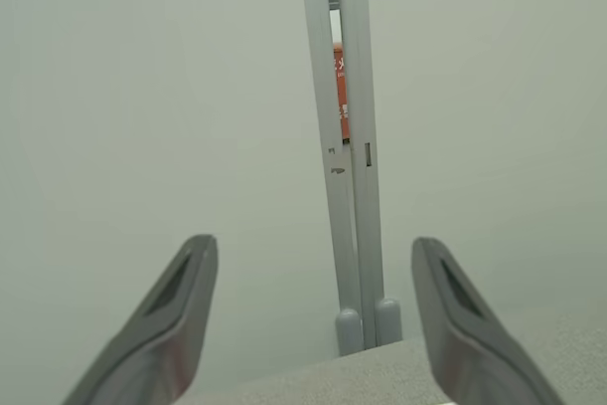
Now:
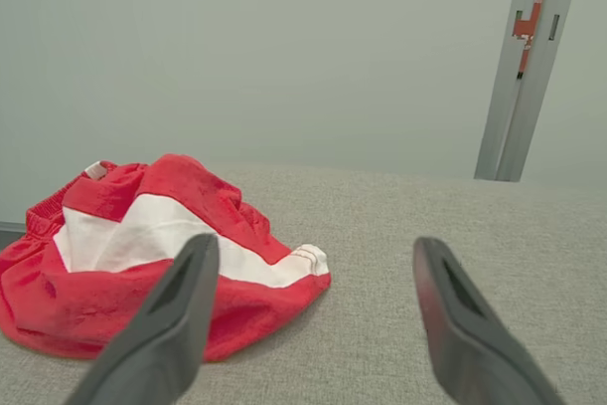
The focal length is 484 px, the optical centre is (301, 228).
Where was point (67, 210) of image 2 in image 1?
out of view
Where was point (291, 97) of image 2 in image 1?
[122, 290]
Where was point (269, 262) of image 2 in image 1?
out of view
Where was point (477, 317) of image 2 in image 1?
on the gripper
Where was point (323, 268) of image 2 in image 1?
out of view
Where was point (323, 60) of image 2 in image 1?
[146, 244]
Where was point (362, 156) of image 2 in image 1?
[220, 325]
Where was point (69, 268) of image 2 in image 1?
out of view
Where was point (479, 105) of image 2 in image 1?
[322, 243]
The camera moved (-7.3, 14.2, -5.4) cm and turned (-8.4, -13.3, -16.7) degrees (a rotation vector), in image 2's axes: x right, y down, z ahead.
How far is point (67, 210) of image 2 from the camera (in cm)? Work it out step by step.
Same point in image 1: out of view, so can't triangulate
Estimated depth ≈ 28.1 cm
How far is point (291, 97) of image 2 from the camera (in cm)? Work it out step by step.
Same point in image 1: (122, 290)
Lens distortion: small
With the camera's turn undone = (122, 290) rotated by (8.4, 13.3, 16.7) degrees = (241, 183)
Shift in y = 183 − 97 = 86 px
Pixels from centre = 183 − 228 = -45 px
Depth = (focal length × move down − pixels from centre × move ahead) / shift = (484 × 14.2 − (-45) × (-5.4)) / 86 = (6872.8 − 243) / 86 = 6629.8 / 86 = 77.1 cm
